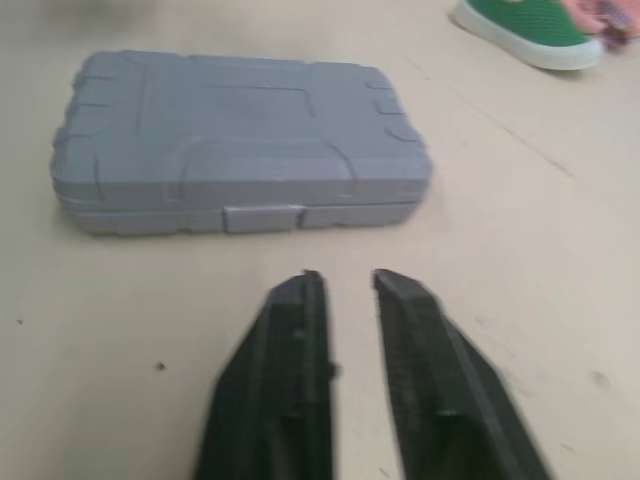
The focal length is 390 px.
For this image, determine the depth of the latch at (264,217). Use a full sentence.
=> The latch at (264,217) lies at roughly 18.8 cm from the camera.
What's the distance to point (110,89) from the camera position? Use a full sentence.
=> The distance from the camera to point (110,89) comes out to 19.5 cm.
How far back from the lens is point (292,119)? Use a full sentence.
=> In this image, the depth of point (292,119) is roughly 20.2 cm.
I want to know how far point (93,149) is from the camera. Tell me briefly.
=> The camera is separated from point (93,149) by 16.8 cm.
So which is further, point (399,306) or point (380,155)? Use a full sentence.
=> Between point (380,155) and point (399,306), the one that lies farther from the camera is point (380,155).
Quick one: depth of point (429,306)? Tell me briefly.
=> Point (429,306) is at a depth of 7.5 cm.
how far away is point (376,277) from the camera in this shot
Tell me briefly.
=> Point (376,277) appears at a camera distance of 9.3 cm.
